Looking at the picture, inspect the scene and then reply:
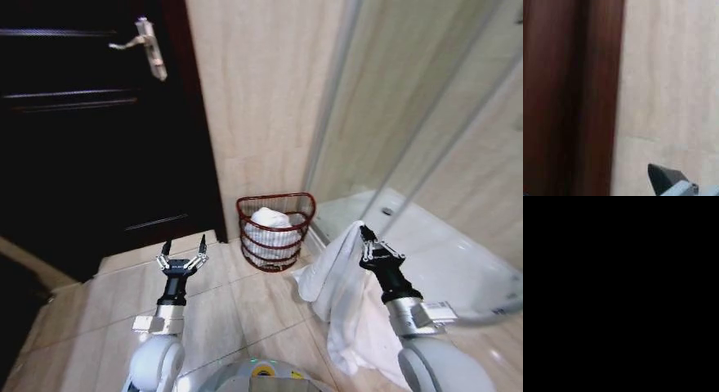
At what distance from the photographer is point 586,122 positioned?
1.861ft

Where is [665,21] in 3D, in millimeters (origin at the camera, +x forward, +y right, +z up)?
(692, 104, 137)

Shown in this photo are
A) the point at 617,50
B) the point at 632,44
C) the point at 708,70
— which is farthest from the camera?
the point at 708,70

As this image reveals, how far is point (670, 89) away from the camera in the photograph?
68.0 cm

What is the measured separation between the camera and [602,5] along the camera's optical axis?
599 mm

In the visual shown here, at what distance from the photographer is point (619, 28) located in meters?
0.604

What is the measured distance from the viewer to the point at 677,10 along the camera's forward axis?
71.2 centimetres

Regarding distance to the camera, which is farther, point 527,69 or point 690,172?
point 690,172

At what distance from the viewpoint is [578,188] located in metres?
0.556

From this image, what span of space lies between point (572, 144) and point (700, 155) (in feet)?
1.005

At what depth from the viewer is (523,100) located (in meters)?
0.604

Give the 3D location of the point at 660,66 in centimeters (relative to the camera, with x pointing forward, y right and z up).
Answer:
(67.2, 8.8, 5.5)

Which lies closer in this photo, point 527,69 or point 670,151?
point 527,69

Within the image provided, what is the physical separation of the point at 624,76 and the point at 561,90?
15.2cm

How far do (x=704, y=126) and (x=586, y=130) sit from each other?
308 millimetres

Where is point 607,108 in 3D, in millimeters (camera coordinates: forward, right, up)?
(573, -28, -16)

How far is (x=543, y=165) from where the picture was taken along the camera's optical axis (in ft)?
2.019

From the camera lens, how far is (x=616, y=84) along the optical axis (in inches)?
23.11

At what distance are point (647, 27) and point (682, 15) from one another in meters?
0.107

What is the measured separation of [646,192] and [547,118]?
248 mm

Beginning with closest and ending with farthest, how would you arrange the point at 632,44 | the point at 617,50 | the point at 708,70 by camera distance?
1. the point at 617,50
2. the point at 632,44
3. the point at 708,70

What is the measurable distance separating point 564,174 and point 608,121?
0.460 ft

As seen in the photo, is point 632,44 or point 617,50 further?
point 632,44
